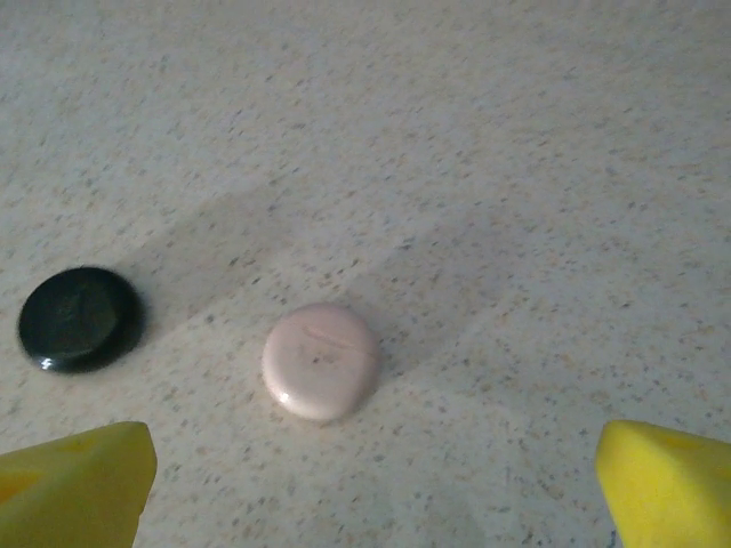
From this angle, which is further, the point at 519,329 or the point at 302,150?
the point at 302,150

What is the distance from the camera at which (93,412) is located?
0.188 metres

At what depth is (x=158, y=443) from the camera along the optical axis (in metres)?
0.183

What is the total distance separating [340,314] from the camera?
19.1 centimetres

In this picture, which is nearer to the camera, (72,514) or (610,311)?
(72,514)

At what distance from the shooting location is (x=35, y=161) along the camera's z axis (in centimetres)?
24.9

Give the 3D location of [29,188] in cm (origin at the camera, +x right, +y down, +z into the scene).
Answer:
(-18.3, -4.9, 24.0)

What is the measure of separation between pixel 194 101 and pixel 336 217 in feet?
0.408

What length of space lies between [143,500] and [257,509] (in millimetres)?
94

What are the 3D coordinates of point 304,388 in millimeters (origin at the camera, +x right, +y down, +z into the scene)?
(-25, 43, 176)

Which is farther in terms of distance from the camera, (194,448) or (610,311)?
(610,311)

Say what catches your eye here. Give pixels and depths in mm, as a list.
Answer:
- pink case (321,360): 180 mm
- black case (80,319): 191 mm

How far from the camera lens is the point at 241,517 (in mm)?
172

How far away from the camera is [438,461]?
0.602 feet

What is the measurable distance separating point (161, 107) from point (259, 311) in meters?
0.153

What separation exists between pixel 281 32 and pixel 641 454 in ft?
1.062

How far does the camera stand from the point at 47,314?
0.190m

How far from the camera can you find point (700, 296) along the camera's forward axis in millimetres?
223
